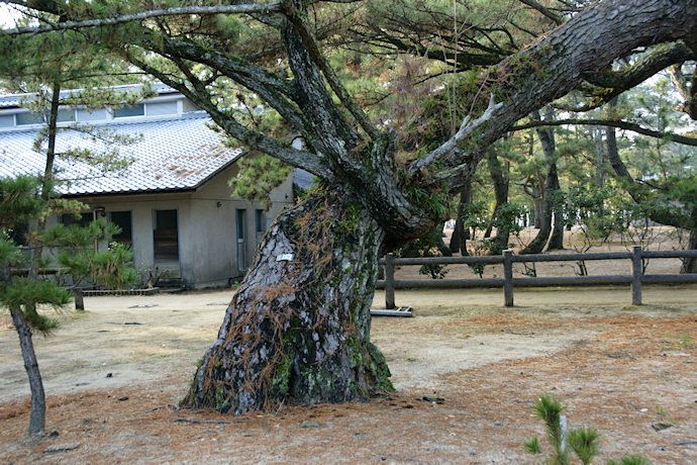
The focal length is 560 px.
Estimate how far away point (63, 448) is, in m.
3.791
